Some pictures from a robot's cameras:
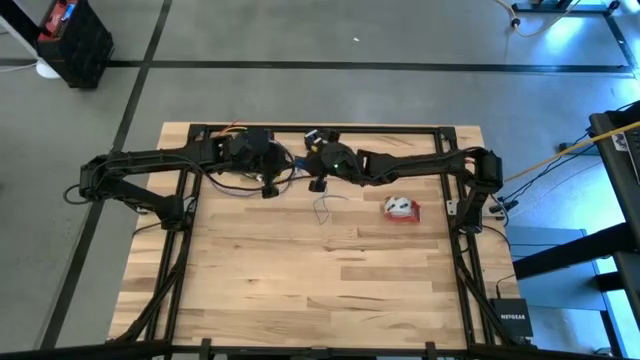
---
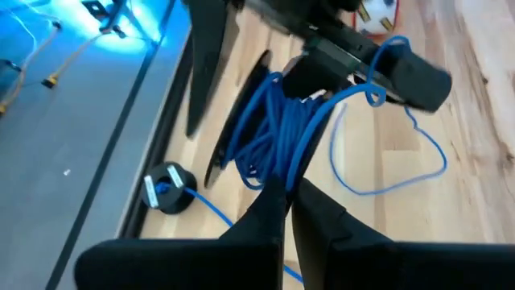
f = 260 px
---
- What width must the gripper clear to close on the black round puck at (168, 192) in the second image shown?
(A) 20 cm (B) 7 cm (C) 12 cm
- (B) 7 cm
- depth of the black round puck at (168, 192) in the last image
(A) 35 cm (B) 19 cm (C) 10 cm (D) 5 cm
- (A) 35 cm
